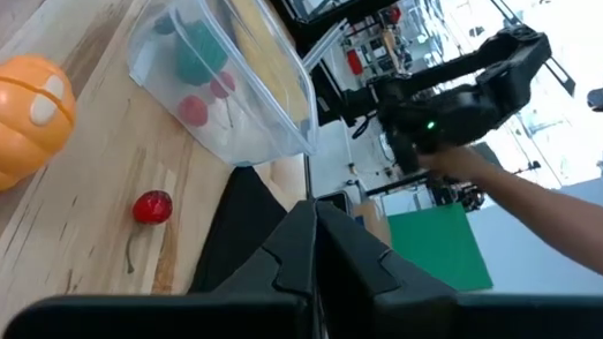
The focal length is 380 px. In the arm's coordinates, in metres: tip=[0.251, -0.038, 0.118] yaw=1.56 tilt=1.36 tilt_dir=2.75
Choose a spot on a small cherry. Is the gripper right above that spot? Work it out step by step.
Small cherry: pixel (152, 209)
Going straight down, the gripper lands at: (25, 315)
Gap right in the picture ≈ 0.033 m
Gap up in the picture ≈ 0.072 m
Picture right, in the arm's axes = (cos(yaw), sin(yaw)) = (cos(1.56), sin(1.56)) = (0.011, 1.000)
Picture up, in the arm's axes = (-sin(yaw), cos(yaw)) = (-1.000, 0.011)
Move = gap right × picture right + gap up × picture up = 0.033 × (0.011, 1.000) + 0.072 × (-1.000, 0.011) = (-0.072, 0.034) m
Goal = tip + move = (0.251, -0.038) + (-0.072, 0.034) = (0.179, -0.004) m
Length of the move = √((-0.072)² + 0.034²) = 0.080 m
Lined up (within 0.02 m)? 0.080 ≥ 0.02, so no
